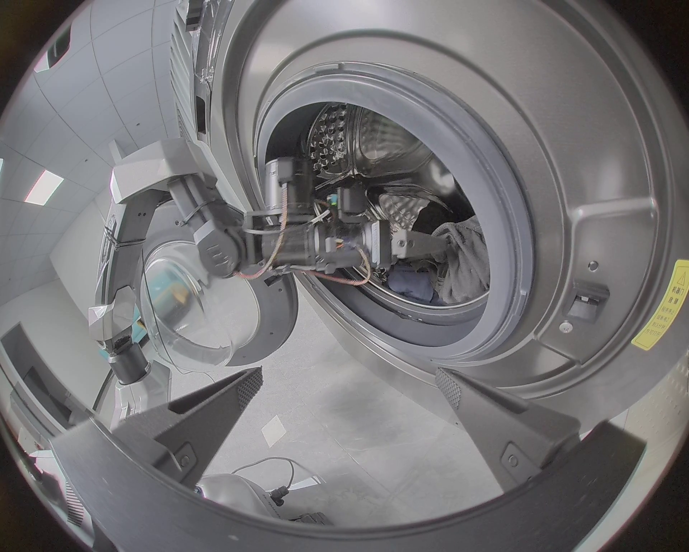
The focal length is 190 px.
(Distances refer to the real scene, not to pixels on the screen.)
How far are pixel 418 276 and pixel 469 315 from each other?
0.13 metres

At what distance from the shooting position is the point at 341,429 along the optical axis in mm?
440

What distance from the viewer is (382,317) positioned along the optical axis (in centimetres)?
30.9

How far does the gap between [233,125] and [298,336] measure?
2.798 feet

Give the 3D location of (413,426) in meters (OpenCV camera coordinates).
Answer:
(0.175, 0.384, 0.377)

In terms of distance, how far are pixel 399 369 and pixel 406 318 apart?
10.2 cm

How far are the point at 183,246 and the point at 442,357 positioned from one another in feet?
1.50

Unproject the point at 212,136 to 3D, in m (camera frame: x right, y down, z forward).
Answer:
(-0.231, -0.244, 0.233)

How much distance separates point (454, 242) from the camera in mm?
228

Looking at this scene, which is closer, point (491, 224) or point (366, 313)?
point (491, 224)

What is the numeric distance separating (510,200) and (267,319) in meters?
0.42

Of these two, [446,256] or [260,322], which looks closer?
[446,256]

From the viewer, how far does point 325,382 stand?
599mm

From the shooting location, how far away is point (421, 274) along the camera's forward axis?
316mm

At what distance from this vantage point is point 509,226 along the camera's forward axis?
0.06 metres

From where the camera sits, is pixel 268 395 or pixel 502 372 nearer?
pixel 502 372

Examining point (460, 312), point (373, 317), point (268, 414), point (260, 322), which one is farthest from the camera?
point (268, 414)

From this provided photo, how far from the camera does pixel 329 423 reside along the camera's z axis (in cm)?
46.7

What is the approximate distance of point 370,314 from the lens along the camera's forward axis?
320 mm

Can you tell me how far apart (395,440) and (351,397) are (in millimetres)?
191

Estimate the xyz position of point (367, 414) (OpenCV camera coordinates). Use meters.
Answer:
(0.064, 0.396, 0.452)

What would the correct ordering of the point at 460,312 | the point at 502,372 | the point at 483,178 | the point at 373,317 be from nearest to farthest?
the point at 483,178 → the point at 502,372 → the point at 460,312 → the point at 373,317

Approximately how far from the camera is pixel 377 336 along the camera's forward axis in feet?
0.96
